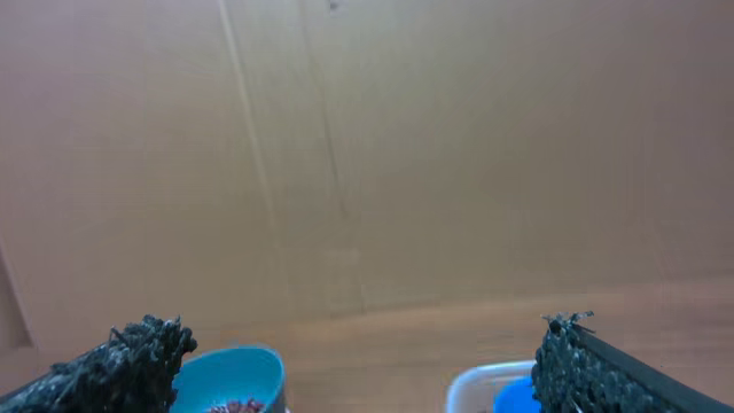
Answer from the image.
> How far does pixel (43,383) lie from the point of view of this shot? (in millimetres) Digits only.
62
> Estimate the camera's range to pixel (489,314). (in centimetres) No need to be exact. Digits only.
58
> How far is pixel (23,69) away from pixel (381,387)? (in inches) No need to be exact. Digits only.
34
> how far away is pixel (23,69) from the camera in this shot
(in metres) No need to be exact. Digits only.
0.71
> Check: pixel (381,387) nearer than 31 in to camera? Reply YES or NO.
YES
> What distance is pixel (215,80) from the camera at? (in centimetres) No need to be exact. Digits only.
63
